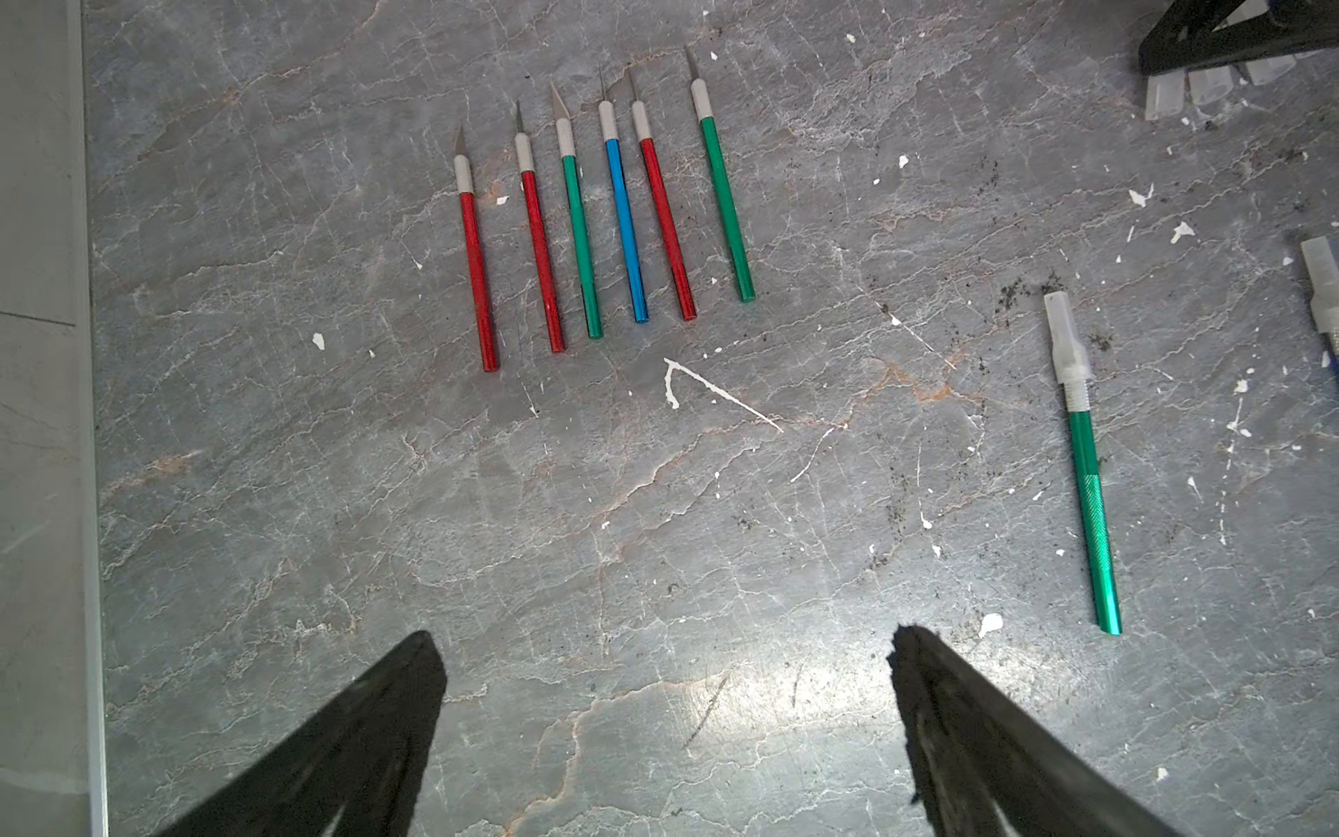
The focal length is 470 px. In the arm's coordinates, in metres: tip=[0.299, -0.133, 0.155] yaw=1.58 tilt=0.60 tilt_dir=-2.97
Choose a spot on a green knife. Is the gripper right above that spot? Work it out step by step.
Green knife: pixel (1090, 508)
Going straight down, the gripper lands at: (698, 543)
Offset right in the image ≈ 0.179 m
Offset up in the image ≈ 0.018 m
Image right, in the arm's axes = (cos(yaw), sin(yaw)) = (cos(1.58), sin(1.58)) = (-0.009, 1.000)
Image up, in the arm's axes = (-sin(yaw), cos(yaw)) = (-1.000, -0.009)
Move = offset right × image right + offset up × image up = 0.179 × (-0.009, 1.000) + 0.018 × (-1.000, -0.009) = (-0.020, 0.179) m
New position = tip + move = (0.299, -0.133) + (-0.020, 0.179) = (0.279, 0.046) m
Distance to move = √((-0.020)² + 0.179²) = 0.180 m
Lined up (within 0.02 m)? 0.180 ≥ 0.02, so no
